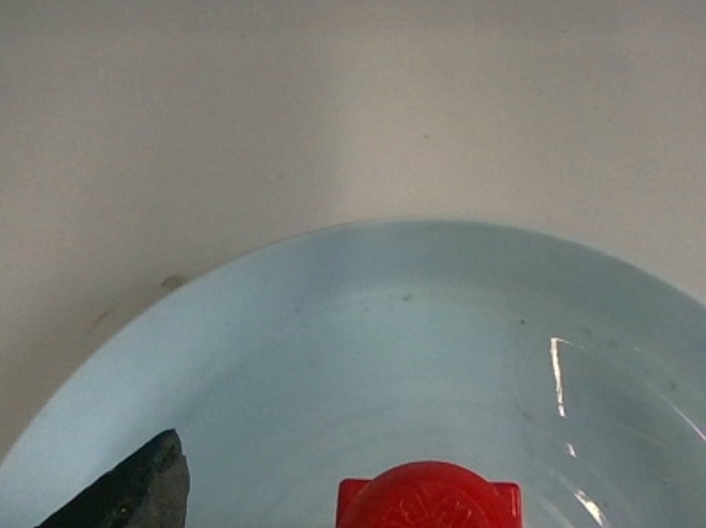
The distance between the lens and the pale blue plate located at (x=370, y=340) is 174mm.
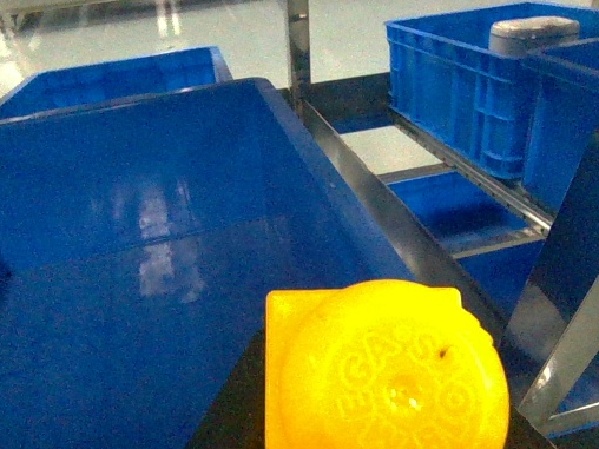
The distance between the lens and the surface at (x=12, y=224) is 514mm.
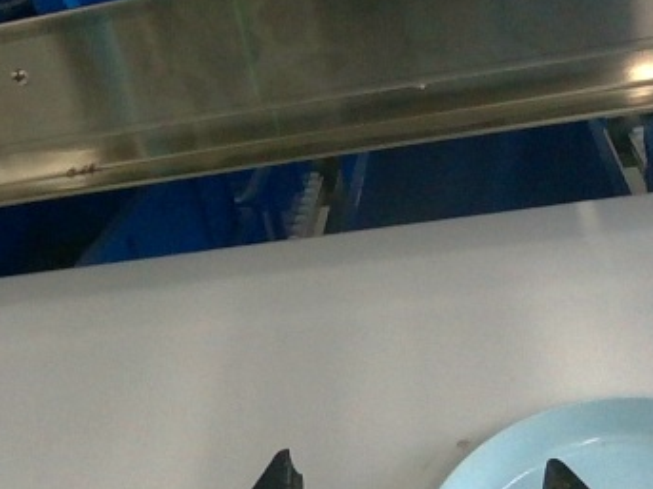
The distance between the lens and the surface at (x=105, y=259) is 672mm.
